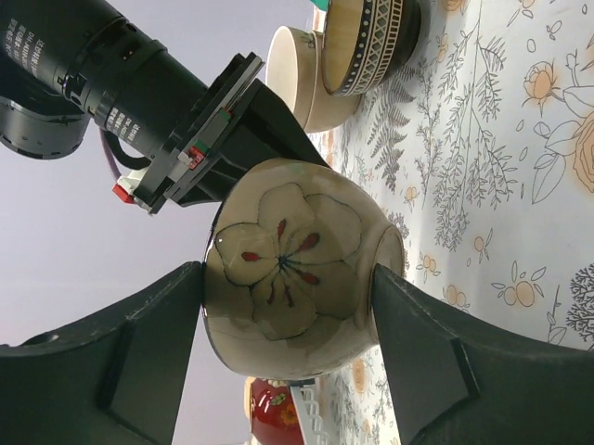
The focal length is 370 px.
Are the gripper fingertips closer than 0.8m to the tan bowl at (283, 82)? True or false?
true
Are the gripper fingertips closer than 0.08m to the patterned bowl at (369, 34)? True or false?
false
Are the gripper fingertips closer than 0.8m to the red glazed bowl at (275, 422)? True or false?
true
